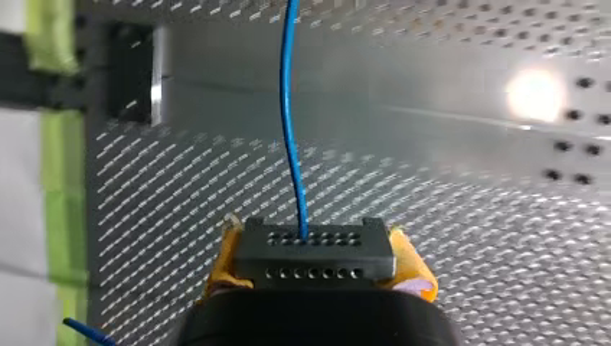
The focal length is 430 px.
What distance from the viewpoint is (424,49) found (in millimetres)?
415

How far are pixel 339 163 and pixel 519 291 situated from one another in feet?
0.802

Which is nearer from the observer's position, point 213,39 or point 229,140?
point 213,39

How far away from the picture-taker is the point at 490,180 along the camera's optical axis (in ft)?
1.462

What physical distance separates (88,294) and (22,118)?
22.3cm

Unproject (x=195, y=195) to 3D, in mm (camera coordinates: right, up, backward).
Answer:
(-126, -11, -488)

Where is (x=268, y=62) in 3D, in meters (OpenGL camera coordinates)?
(-0.039, 0.123, -0.436)

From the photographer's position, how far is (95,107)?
18.50 inches

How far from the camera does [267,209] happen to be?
48.3cm

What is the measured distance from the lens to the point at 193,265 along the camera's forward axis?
0.515m

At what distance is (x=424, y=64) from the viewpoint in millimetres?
419

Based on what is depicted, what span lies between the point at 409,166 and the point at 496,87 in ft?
0.362

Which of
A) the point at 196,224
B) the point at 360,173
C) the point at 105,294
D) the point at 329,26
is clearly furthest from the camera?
the point at 105,294

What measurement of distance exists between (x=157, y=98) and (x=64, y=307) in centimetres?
30.5

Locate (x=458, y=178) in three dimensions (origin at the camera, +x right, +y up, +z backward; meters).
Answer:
(0.156, 0.007, -0.448)

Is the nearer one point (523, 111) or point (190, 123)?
point (523, 111)

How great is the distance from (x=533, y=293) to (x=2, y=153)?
2.032 feet

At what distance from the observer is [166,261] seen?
1.696 ft

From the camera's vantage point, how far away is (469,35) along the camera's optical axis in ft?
1.335

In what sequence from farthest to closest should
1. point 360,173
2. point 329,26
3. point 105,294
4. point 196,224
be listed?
point 105,294, point 196,224, point 360,173, point 329,26

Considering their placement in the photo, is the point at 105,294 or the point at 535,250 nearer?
the point at 535,250

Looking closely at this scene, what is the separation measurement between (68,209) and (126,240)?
0.075m

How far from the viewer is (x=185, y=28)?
435 millimetres
